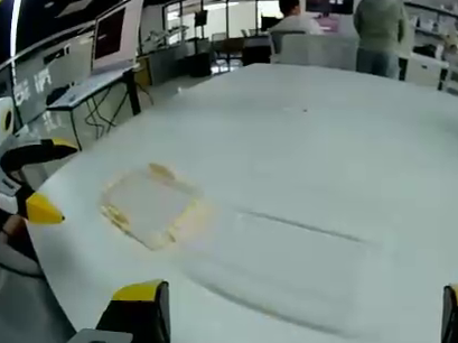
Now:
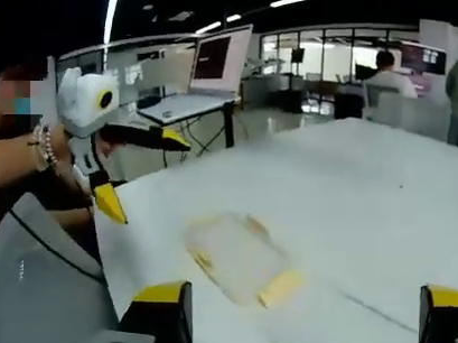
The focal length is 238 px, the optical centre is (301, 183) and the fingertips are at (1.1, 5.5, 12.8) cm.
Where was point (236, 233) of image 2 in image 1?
[147, 186]
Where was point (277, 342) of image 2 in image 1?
[189, 272]
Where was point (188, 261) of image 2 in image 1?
[106, 224]
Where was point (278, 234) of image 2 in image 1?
[184, 176]
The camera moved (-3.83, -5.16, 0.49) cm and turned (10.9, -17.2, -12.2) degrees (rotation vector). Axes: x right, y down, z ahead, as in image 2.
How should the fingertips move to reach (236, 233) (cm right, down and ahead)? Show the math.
Match in image 1: (147, 186)
Lens distortion: too large to triangulate
Estimated depth ≈ 36.1 cm
Right of the camera ≈ -10.3 cm
Down from the camera ≈ 8.0 cm
From the fingertips = (right, down, depth) − fingertips = (-10.3, 8.0, 36.1) − (1.1, 5.5, 12.8) = (-11.4, 2.5, 23.3) cm
Between the fingers? no
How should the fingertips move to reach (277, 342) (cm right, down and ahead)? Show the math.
Match in image 1: (189, 272)
Lens distortion: too large to triangulate
Estimated depth ≈ 20.7 cm
Right of the camera ≈ -2.6 cm
Down from the camera ≈ 16.6 cm
From the fingertips = (right, down, depth) − fingertips = (-2.6, 16.6, 20.7) − (1.1, 5.5, 12.8) = (-3.7, 11.1, 7.9) cm
Between the fingers? no
